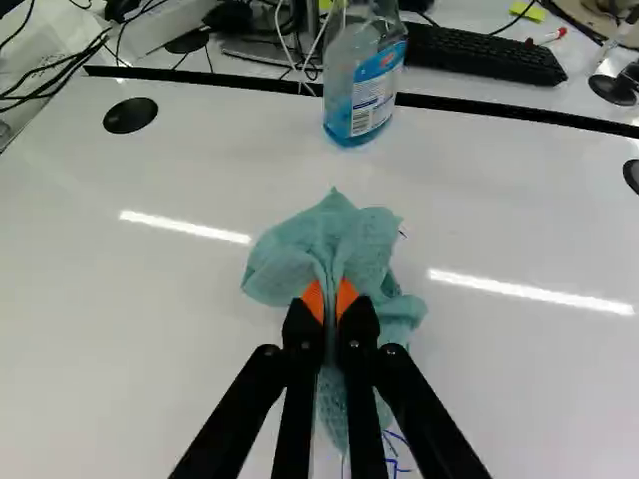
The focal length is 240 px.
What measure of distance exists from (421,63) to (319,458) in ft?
1.96

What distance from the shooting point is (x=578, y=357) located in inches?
8.91

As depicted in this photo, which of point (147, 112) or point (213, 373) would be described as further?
point (147, 112)

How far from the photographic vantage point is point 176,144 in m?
0.38

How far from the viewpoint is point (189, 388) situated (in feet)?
0.74

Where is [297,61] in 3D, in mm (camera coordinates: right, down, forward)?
(-39, -316, 434)

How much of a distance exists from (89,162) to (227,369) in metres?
0.38

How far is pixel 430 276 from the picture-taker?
0.890ft

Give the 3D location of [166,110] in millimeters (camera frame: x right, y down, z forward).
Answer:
(-257, -217, 415)

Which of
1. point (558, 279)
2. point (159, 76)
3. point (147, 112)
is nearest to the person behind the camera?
point (558, 279)

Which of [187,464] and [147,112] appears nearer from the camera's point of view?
[187,464]

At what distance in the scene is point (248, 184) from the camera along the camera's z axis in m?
0.34

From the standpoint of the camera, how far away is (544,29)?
1.645 feet

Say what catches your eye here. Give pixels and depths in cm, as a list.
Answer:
- green towel (349,235): 15.5 cm
- blue-liquid bottle (364,84): 28.8 cm

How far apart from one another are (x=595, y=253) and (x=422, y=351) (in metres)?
0.26

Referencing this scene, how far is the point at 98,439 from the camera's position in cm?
20.5

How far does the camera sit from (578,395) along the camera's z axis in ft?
0.69

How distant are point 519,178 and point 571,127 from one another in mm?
167
